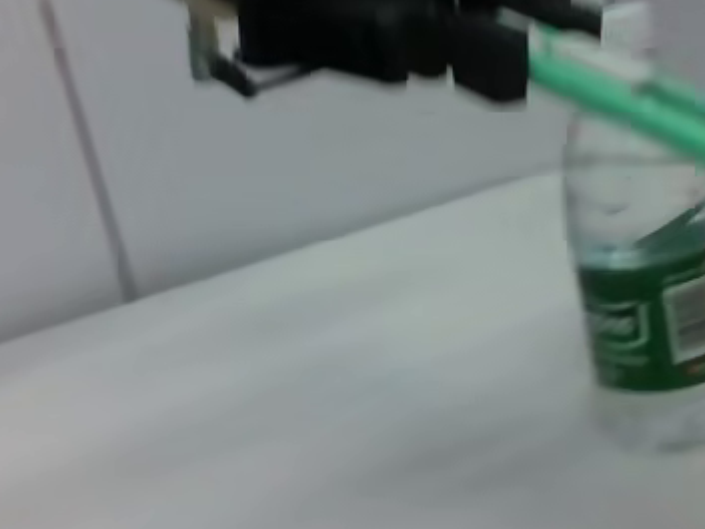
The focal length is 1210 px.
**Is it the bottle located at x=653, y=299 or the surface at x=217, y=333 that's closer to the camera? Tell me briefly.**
Pretty sure it's the bottle located at x=653, y=299.

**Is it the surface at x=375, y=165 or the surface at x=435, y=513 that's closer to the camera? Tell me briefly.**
Pretty sure it's the surface at x=435, y=513.

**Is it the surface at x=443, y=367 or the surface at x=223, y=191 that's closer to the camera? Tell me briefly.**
Pretty sure it's the surface at x=443, y=367.

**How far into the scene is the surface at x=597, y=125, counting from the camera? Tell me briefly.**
Roughly 45.9cm.

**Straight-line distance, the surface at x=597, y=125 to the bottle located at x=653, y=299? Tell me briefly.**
They're about 7.0cm apart.

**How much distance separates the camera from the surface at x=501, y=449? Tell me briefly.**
It's roughly 51.9cm from the lens.

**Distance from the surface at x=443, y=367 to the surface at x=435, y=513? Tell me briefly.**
Approximately 14.3cm.

